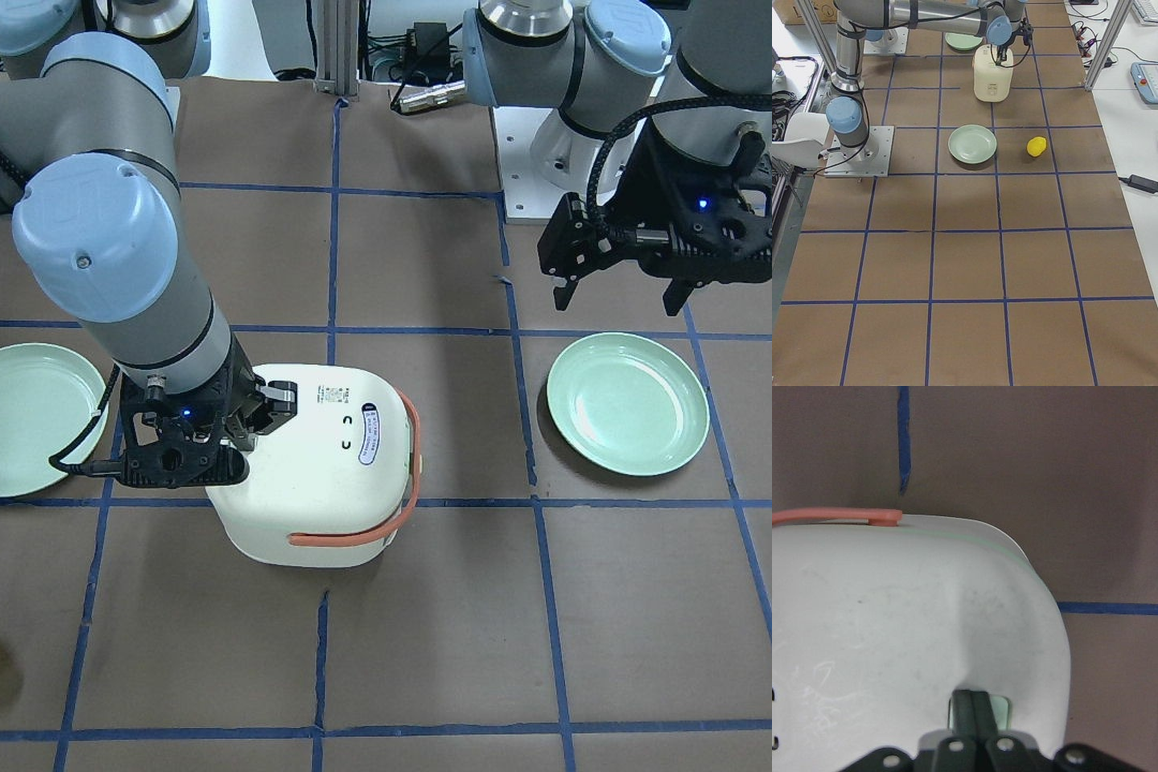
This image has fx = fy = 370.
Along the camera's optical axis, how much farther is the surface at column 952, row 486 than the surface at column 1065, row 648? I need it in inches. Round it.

6 inches

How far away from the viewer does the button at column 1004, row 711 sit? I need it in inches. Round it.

6 inches

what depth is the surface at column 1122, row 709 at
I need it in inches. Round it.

14 inches

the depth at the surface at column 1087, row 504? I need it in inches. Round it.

12 inches

